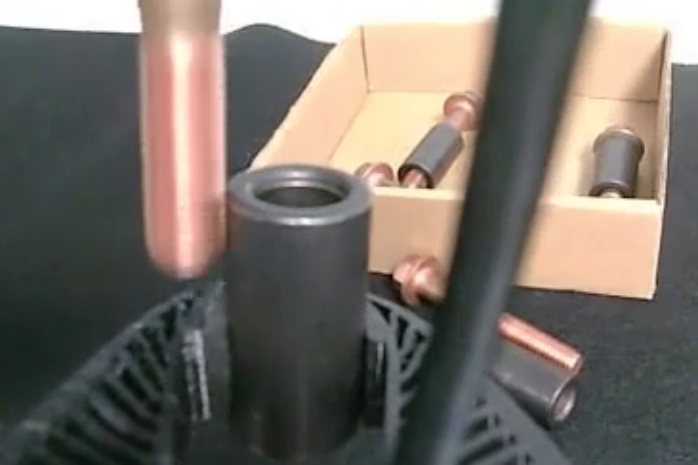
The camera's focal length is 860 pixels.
Not the length, the width: how wide is the black sleeve? 18 millimetres.
Tell me the actual length of the black sleeve. 41 millimetres.
What distance separates the black sleeve from the camera? 107 millimetres.
